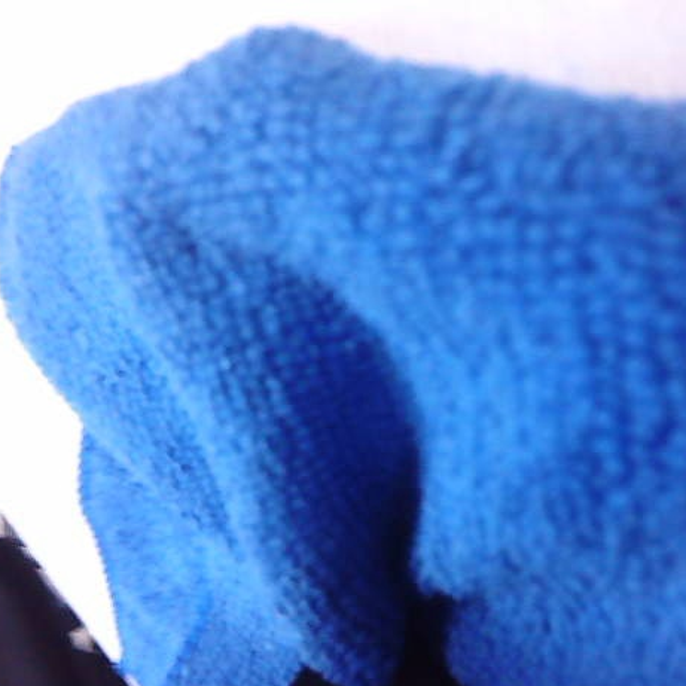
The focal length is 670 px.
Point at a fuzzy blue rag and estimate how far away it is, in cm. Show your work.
Pixel: (396, 334)
Edges: (450, 70), (450, 667)
Apparent span = 667 - 70 = 597 px
Actual span ≈ 7.0 cm
Distance from the camera = focal length · actual span / apparent span = 670 · 7.0 / 597 = 7.9 cm
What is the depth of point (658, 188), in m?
0.06
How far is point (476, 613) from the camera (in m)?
0.08
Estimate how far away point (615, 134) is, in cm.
6.1
